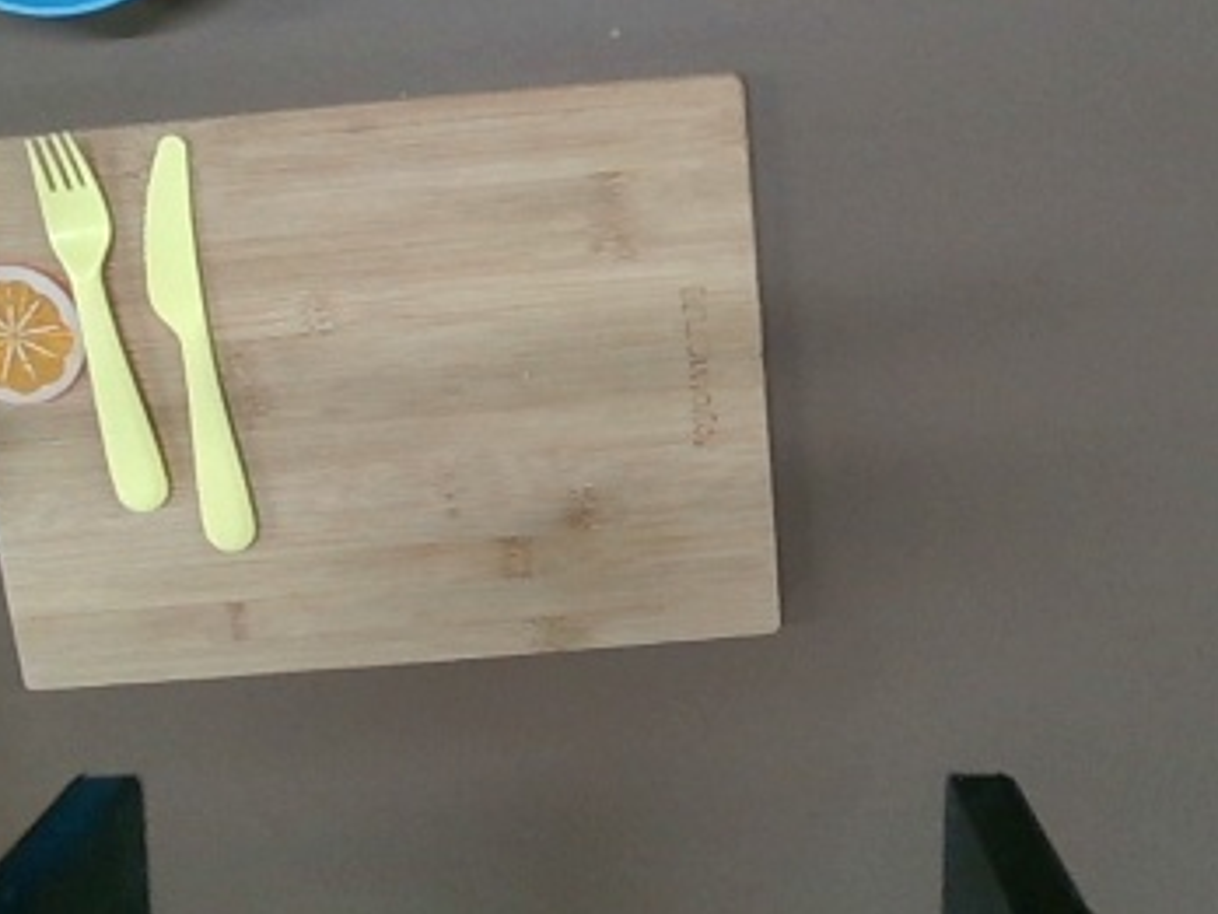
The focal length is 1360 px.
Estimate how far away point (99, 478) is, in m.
0.57
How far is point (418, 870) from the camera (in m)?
0.62
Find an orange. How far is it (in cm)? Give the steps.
Pixel: (12, 320)
Edges: (14, 267), (14, 400)
Span in the image = 400 - 267 = 133 px
Physical span ≈ 5.6 cm
Depth = focal length × physical span / span in the image = 1360 × 5.6 / 133 = 57.3 cm
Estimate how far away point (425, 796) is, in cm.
61.3
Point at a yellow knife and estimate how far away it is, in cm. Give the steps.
Pixel: (176, 278)
Edges: (155, 151), (229, 551)
Span in the image = √((229 - 155)² + (551 - 151)²) = 407 px
Physical span ≈ 17.0 cm
Depth = focal length × physical span / span in the image = 1360 × 17.0 / 407 = 56.8 cm
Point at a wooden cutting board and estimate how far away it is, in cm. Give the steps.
Pixel: (488, 313)
Edges: (352, 108), (395, 660)
Span in the image = √((395 - 352)² + (660 - 108)²) = 554 px
Physical span ≈ 23.7 cm
Depth = focal length × physical span / span in the image = 1360 × 23.7 / 554 = 58.2 cm
